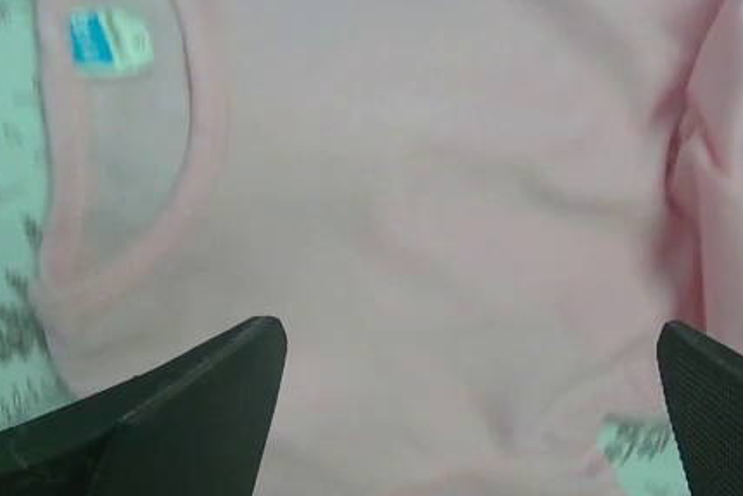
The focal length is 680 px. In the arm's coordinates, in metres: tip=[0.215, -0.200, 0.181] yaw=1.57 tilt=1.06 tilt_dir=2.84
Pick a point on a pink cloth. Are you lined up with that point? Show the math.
Pink cloth: at (469, 109)
Going straight down, the gripper lands at: (297, 330)
Gap right in the picture ≈ 0.078 m
Gap up in the picture ≈ 0.107 m
Picture right, in the arm's axes = (cos(yaw), sin(yaw)) = (cos(1.57), sin(1.57)) = (0.001, 1.000)
Picture up, in the arm's axes = (-sin(yaw), cos(yaw)) = (-1.000, 0.001)
Move = gap right × picture right + gap up × picture up = 0.078 × (0.001, 1.000) + 0.107 × (-1.000, 0.001) = (-0.107, 0.078) m
Goal = tip + move = (0.215, -0.200) + (-0.107, 0.078) = (0.108, -0.122) m
Distance to move = √((-0.107)² + 0.078²) = 0.132 m
Lined up (within 0.02 m)? 0.132 ≥ 0.02, so no
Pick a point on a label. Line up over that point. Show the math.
Label: at (111, 40)
Going straight down, the gripper lands at: (297, 330)
Gap right in the picture ≈ -0.077 m
Gap up in the picture ≈ 0.113 m
Picture right, in the arm's axes = (cos(yaw), sin(yaw)) = (cos(1.57), sin(1.57)) = (0.001, 1.000)
Picture up, in the arm's axes = (-sin(yaw), cos(yaw)) = (-1.000, 0.001)
Move = gap right × picture right + gap up × picture up = -0.077 × (0.001, 1.000) + 0.113 × (-1.000, 0.001) = (-0.113, -0.077) m
Goal = tip + move = (0.215, -0.200) + (-0.113, -0.077) = (0.102, -0.277) m
Distance to move = √((-0.113)² + (-0.077)²) = 0.137 m
Lined up before moving (within 0.02 m)? 0.137 ≥ 0.02, so no
